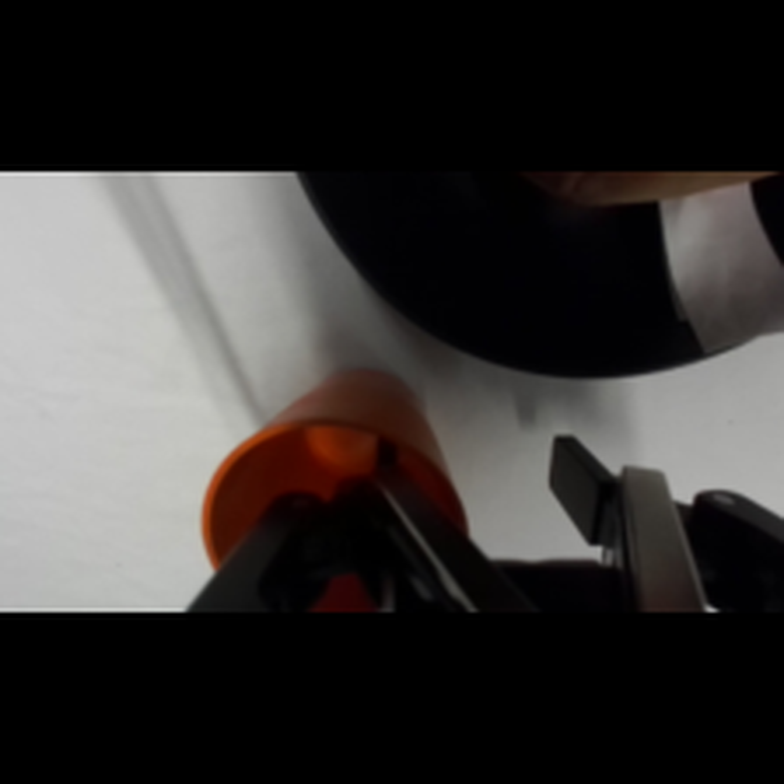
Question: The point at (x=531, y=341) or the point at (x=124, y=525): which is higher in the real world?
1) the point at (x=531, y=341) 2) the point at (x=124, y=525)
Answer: 1

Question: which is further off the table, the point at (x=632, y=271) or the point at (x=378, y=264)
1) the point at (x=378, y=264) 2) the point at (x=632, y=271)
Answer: 1

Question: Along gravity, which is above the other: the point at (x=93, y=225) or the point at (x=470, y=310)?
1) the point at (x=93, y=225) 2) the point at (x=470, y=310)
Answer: 2

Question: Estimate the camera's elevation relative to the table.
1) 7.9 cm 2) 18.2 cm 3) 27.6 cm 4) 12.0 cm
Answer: 2

